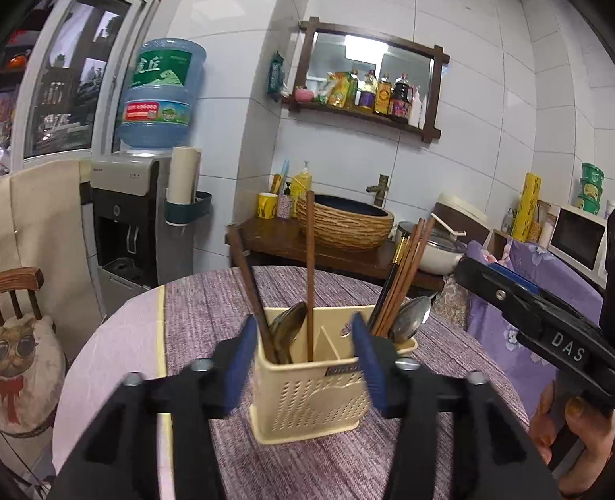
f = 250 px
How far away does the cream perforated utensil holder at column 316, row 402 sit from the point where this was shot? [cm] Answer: roughly 18.6 cm
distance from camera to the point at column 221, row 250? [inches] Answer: roughly 35.7 in
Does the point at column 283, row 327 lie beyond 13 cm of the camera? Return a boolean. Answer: true
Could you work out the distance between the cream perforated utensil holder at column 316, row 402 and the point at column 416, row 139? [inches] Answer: roughly 47.3 in
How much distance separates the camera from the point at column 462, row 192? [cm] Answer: roughly 106.9 cm
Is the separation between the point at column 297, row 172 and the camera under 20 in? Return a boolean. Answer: false
